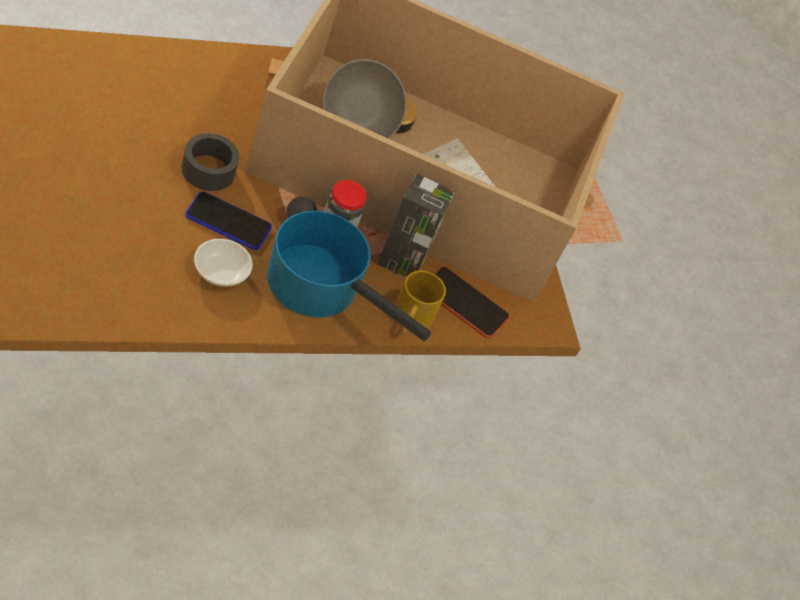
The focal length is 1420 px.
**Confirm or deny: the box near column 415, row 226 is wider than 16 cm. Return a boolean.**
false

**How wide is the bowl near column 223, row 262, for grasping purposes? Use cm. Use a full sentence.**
For the bowl near column 223, row 262, the width is 10 cm.

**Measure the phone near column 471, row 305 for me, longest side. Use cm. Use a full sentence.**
The overall length of the phone near column 471, row 305 works out to 13 cm.

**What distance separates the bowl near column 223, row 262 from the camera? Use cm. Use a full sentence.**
The z-distance from the camera to the bowl near column 223, row 262 is 253 cm.

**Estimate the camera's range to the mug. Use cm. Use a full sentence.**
In camera coordinates, the mug has a depth of 259 cm.

